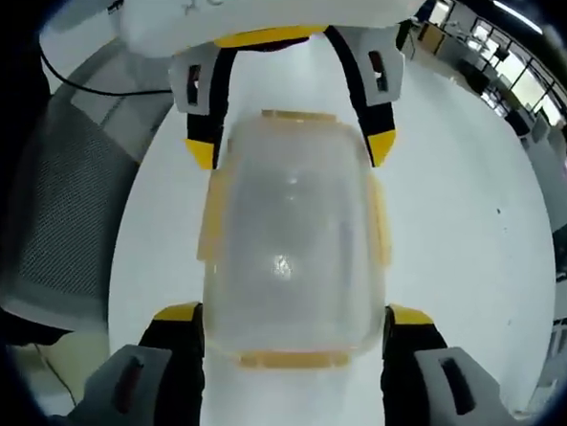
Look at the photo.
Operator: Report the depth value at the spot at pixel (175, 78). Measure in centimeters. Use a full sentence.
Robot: From the lens, the spot at pixel (175, 78) is about 7.7 cm away.
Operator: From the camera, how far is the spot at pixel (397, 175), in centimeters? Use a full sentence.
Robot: Relative to the camera, the spot at pixel (397, 175) sits at a depth of 22.1 cm.
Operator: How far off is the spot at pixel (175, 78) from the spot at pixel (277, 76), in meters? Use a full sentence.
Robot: The direct distance between the spot at pixel (277, 76) and the spot at pixel (175, 78) works out to 0.274 m.
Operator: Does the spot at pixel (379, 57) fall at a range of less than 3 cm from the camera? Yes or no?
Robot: No.
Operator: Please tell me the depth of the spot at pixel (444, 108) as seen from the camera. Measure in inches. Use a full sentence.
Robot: In this image, the depth of the spot at pixel (444, 108) is roughly 12.0 in.
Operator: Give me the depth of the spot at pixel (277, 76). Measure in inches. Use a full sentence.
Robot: The z-distance from the camera to the spot at pixel (277, 76) is 11.5 in.
